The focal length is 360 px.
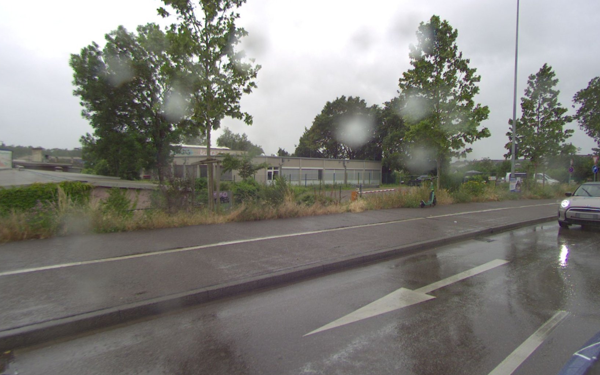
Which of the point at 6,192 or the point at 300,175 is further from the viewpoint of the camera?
the point at 300,175

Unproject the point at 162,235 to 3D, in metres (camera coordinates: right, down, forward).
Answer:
(-2.73, 0.91, 7.24)

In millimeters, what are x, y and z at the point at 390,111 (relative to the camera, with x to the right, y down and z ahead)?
(15745, -12775, 62833)

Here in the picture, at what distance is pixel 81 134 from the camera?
30.0 meters

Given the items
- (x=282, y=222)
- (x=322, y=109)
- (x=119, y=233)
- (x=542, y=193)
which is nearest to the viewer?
(x=119, y=233)

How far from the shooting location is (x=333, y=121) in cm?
7091

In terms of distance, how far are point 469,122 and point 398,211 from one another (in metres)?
6.20

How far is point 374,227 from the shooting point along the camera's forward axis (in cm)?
932

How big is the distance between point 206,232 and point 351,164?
5223 centimetres

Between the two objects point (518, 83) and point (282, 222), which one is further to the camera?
point (518, 83)

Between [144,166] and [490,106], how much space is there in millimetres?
30880

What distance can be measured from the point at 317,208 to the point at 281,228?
10.2ft

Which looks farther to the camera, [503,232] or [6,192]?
[6,192]

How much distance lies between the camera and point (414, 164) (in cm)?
5960

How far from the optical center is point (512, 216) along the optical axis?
12767mm

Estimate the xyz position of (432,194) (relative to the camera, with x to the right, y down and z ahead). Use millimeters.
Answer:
(5495, 290, 15155)

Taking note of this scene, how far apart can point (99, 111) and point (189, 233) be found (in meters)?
28.8

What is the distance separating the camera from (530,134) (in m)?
25.2

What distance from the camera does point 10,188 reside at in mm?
15258

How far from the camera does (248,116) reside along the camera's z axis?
10.8 metres

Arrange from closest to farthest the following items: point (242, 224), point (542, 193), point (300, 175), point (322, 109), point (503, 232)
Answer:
point (242, 224)
point (503, 232)
point (542, 193)
point (300, 175)
point (322, 109)

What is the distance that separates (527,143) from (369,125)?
4266cm

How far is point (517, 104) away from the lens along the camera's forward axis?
21.3 meters
